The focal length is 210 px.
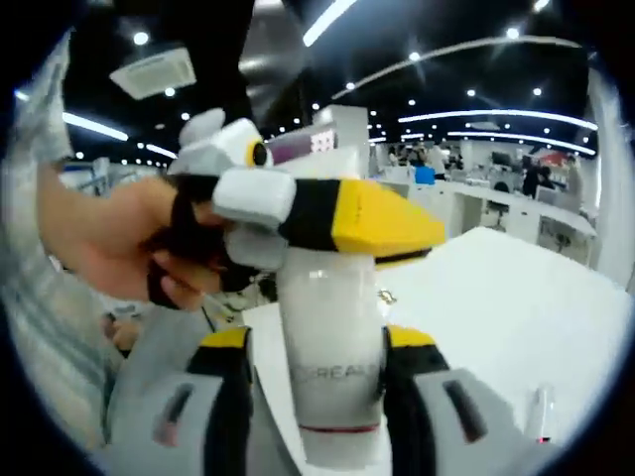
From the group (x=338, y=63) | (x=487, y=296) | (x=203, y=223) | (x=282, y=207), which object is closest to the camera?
(x=282, y=207)

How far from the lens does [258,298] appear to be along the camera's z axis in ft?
5.424

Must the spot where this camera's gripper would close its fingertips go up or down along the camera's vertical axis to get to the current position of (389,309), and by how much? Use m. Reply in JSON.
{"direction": "down", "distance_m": 0.104}

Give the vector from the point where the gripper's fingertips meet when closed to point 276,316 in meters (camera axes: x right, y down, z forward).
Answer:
(-0.101, 0.118, 0.290)

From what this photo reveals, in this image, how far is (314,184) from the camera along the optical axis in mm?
85

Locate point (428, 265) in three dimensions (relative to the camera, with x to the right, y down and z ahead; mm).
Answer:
(338, 89, 572)

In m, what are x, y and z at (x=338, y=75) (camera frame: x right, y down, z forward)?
(0.366, -2.837, 2.854)

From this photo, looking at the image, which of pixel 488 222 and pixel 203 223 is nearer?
pixel 203 223

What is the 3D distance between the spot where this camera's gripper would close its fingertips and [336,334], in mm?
53

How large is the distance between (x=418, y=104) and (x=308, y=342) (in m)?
5.357

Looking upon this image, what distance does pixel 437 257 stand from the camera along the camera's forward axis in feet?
2.016

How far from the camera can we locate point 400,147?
16.898 ft

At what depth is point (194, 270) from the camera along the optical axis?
111 millimetres

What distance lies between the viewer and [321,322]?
7.9cm

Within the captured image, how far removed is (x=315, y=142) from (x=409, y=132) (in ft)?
19.478

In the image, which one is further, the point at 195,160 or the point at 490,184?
the point at 490,184

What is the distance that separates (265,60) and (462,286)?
2.910ft

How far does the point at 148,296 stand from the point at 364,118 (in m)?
5.013

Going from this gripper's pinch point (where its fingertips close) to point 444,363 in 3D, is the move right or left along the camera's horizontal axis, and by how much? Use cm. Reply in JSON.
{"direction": "right", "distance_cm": 4.1}

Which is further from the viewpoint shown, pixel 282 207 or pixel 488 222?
pixel 488 222

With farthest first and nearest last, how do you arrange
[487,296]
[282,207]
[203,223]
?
[487,296] → [203,223] → [282,207]

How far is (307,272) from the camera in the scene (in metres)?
0.084

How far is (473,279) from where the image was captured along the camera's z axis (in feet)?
1.503

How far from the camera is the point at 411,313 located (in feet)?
1.271

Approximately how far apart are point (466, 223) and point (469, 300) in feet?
8.799

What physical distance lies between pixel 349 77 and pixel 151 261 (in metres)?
4.062

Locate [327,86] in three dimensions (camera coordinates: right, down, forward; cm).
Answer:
(19.2, -292.6, 329.4)
